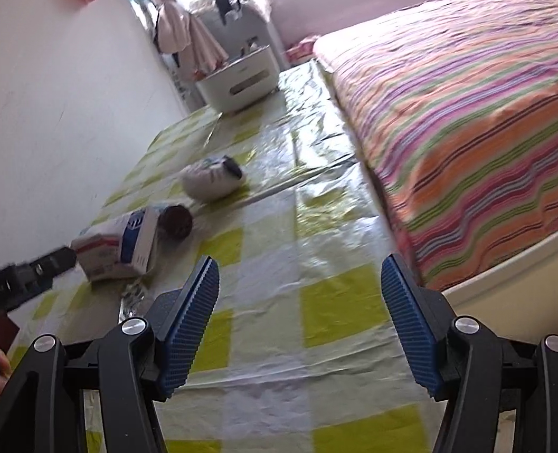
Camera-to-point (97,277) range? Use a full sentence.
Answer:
Point (97,277) is at a depth of 36.8 cm.
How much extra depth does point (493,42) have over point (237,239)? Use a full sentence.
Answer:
Seen from the camera, point (493,42) lies further off than point (237,239) by about 9.5 cm.
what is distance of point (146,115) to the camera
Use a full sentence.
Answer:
From the viewpoint of this photo, point (146,115) is 130.4 cm away.
